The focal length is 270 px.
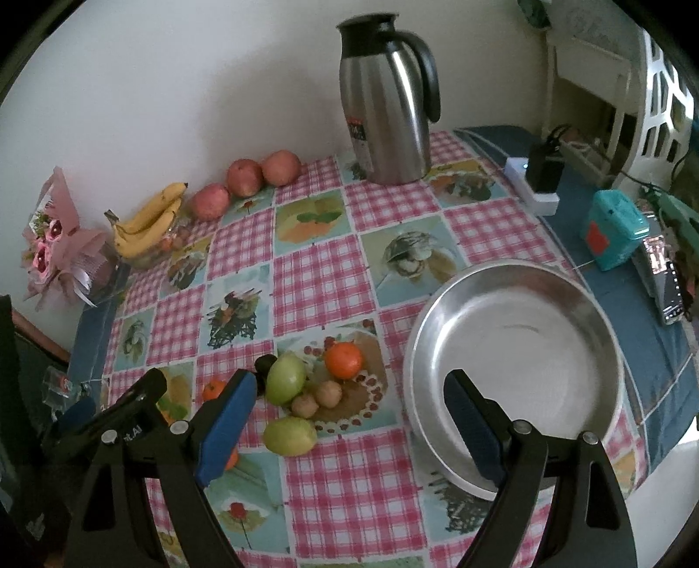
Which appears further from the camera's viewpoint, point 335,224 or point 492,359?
point 335,224

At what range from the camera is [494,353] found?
0.766ft

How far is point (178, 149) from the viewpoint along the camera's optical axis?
0.397 metres

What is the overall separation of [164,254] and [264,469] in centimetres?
45.4

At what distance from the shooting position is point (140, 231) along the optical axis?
0.432 metres

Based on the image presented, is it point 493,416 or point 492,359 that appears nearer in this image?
point 493,416

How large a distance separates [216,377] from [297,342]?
0.382 ft

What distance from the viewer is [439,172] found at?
388 millimetres

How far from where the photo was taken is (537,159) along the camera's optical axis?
0.251 metres

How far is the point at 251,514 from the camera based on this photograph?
197 millimetres

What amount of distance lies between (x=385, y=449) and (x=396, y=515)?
67 millimetres

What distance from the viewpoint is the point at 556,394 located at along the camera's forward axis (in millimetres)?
192

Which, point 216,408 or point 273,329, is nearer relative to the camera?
point 216,408

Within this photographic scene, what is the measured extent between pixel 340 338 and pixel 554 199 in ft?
1.160

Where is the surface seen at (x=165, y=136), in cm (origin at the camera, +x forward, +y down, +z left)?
(36.5, -32.6, 36.3)

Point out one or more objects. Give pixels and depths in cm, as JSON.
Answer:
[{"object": "shiny metal plate", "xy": [515, 280], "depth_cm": 24.6}, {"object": "steel jug", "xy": [386, 114], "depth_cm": 29.7}]

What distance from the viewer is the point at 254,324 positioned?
0.318 metres

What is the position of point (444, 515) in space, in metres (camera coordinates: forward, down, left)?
(0.166, 0.187, -0.083)
